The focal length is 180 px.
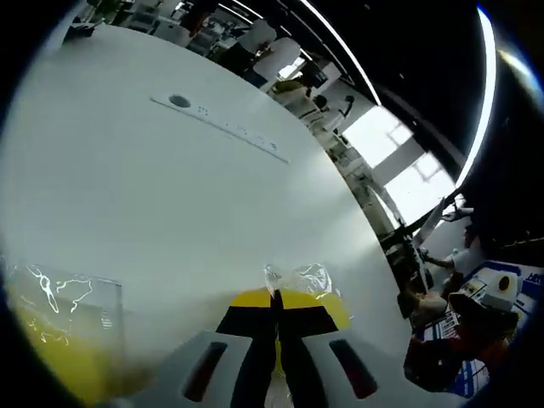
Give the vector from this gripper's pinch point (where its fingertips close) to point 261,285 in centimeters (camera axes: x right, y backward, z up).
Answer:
(-1.0, -2.6, -2.2)

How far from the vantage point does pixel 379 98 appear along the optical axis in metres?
4.245

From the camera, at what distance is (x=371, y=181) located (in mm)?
4275

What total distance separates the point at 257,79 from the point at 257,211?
250.7cm

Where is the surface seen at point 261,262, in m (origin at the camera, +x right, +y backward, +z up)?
(-0.014, -0.166, -0.055)

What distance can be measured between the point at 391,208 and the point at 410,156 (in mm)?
1589

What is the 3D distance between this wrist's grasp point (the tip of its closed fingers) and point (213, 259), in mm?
48

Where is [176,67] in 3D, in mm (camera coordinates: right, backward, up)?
(-247, -300, 341)

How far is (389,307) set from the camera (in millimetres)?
334

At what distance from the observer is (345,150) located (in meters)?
4.375

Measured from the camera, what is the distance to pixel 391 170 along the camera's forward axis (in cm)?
411.7

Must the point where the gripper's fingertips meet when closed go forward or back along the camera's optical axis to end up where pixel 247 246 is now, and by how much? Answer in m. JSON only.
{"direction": "forward", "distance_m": 0.042}

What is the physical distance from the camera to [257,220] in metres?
0.198

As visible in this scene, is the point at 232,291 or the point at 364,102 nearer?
the point at 232,291

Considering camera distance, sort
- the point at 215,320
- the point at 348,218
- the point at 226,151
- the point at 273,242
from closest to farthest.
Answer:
the point at 215,320, the point at 273,242, the point at 226,151, the point at 348,218

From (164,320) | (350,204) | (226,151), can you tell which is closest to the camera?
(164,320)

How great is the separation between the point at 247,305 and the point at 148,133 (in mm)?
192

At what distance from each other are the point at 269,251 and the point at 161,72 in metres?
0.395

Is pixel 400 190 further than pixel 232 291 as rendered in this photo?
Yes

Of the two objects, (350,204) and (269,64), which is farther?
(269,64)

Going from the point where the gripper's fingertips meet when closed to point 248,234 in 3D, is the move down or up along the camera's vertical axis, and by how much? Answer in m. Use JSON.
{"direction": "up", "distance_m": 0.021}

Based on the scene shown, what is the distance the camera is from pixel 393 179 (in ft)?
13.256

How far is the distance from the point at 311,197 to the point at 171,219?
0.896ft

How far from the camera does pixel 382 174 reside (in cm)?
426.8

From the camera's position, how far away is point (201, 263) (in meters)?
0.123

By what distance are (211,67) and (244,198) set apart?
1.973ft

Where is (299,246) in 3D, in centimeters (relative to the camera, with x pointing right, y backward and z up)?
(3.1, -22.7, -5.4)
